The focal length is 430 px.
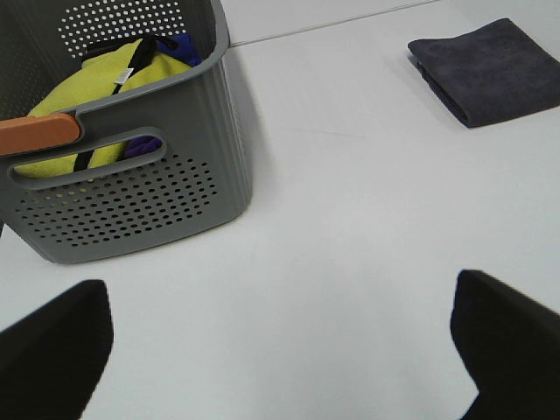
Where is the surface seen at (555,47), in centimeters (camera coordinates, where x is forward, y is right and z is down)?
(57.0, 36.2, -18.7)

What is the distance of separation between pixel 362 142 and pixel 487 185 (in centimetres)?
13.9

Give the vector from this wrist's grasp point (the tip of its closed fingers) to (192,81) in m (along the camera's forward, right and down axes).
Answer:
(0.178, -0.059, -0.107)

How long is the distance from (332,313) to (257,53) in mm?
421

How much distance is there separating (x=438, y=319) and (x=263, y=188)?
0.22 metres

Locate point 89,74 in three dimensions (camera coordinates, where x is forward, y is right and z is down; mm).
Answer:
(488, -212, -130)

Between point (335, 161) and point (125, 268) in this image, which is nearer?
point (125, 268)

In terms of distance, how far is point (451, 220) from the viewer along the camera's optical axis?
41.6 cm

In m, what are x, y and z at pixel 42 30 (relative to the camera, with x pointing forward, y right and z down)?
(0.561, -0.304, -0.207)

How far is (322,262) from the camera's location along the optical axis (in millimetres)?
404

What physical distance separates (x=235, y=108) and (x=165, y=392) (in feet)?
1.14

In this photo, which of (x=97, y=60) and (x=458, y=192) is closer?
(x=458, y=192)

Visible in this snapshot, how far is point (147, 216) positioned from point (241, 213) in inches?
3.89

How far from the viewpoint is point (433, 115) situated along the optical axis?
1.696ft

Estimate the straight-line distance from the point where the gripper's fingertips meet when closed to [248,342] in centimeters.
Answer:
26.2

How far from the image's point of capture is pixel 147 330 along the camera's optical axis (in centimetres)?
38.2

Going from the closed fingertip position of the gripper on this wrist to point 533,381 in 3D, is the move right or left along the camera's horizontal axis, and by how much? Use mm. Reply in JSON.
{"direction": "right", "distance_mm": 51}

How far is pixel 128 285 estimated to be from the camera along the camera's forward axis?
1.361 ft

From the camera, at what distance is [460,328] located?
11.7cm

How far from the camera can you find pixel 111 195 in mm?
365

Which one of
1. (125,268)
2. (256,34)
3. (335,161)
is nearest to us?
(125,268)

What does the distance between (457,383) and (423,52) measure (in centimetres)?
40.3

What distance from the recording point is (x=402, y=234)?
0.41 metres

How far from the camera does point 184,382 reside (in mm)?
348

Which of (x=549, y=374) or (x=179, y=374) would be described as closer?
(x=549, y=374)

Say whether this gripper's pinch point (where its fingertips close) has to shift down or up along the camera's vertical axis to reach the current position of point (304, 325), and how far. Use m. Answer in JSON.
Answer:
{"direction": "down", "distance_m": 0.083}

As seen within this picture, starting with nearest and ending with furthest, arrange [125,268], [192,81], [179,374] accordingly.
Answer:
[192,81], [179,374], [125,268]
